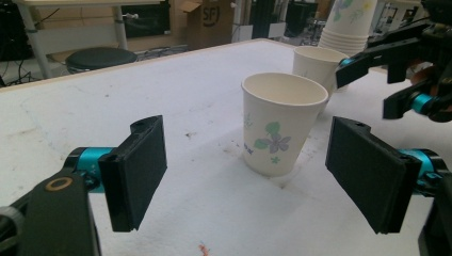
A gripper closing on the flower-printed cup needs an opening of about 2.4 inches.
The flower-printed cup is at a depth of 7.3 inches.
The overall length of the flower-printed cup works out to 3.8 inches.
